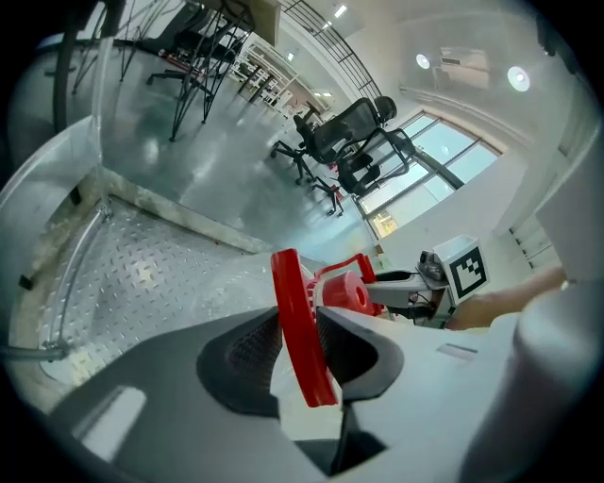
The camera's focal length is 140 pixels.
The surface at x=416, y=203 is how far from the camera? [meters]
3.03
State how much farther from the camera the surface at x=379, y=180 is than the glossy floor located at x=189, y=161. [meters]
0.84
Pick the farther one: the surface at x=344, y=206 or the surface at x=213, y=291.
surface at x=344, y=206
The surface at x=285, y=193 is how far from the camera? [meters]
1.09
